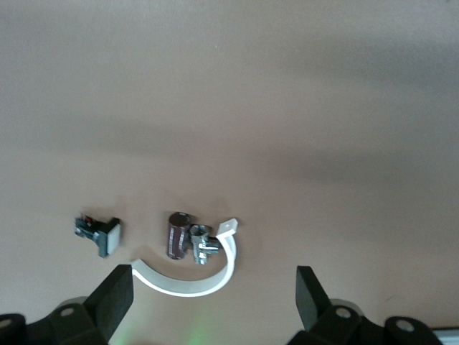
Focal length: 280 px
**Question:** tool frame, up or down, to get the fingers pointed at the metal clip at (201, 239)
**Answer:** down

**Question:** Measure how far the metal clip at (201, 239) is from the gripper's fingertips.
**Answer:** 20.9 centimetres

